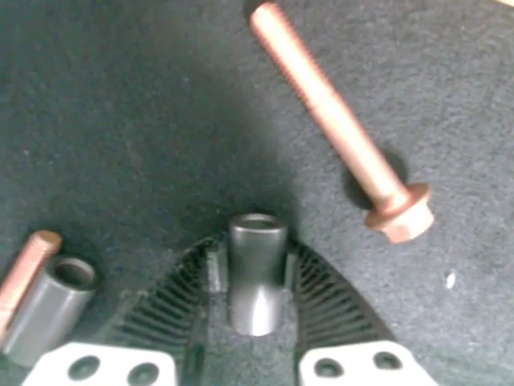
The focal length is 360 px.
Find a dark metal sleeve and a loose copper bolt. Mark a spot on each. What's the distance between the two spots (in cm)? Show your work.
Dark metal sleeve: at (258, 277), depth ~ 11.5 cm
Loose copper bolt: at (334, 121), depth ~ 10.6 cm
Difference in the image plane ~ 5.3 cm
Depth difference = 11.5 - 10.6 = 0.9 cm
Distance = sqrt(difference in the image plane**2 + depth difference**2) = sqrt(5.3**2 + 0.9**2) = 5.4 cm
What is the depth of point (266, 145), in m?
0.12
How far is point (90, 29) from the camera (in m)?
0.11
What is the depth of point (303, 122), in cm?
11.4
